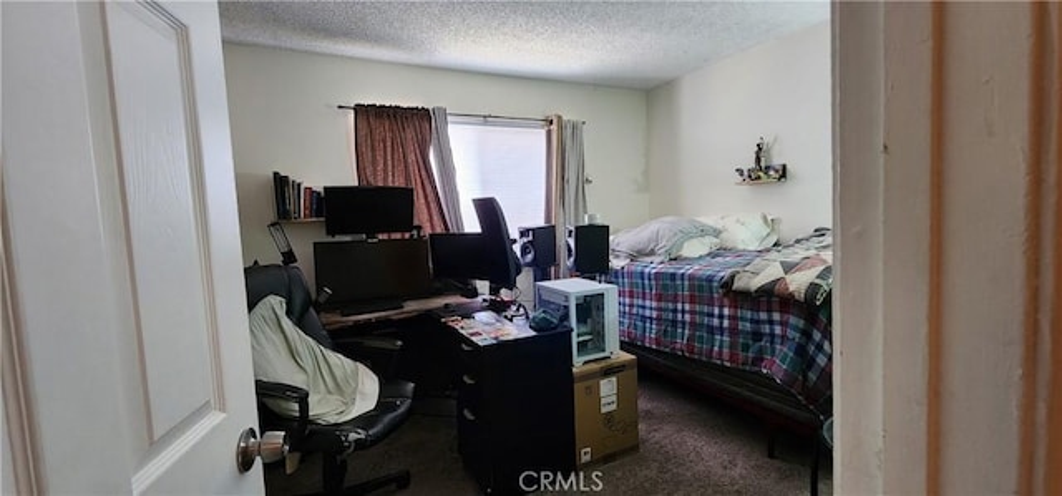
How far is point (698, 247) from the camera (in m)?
3.29
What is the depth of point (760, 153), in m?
3.62
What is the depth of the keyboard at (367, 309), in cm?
288.3
